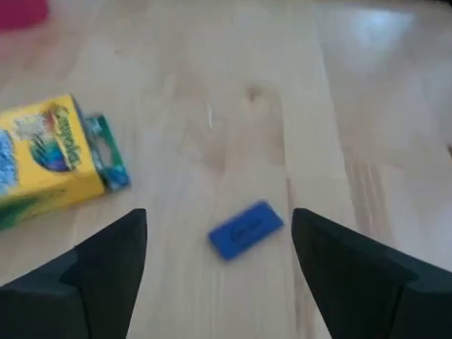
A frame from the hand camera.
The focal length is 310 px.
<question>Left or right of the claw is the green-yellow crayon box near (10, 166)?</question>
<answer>That's left.</answer>
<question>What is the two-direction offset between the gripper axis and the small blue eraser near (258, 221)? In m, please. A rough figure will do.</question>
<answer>Move 0.03 metres right and 0.04 metres down.</answer>
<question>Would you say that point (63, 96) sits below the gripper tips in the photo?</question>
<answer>No.</answer>
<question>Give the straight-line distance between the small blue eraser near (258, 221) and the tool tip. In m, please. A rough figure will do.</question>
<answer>Around 0.10 metres, I'd say.</answer>
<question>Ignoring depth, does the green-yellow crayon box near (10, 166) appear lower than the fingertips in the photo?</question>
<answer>No.</answer>
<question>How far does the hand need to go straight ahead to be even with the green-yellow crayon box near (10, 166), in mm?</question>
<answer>Around 76 millimetres forward.</answer>
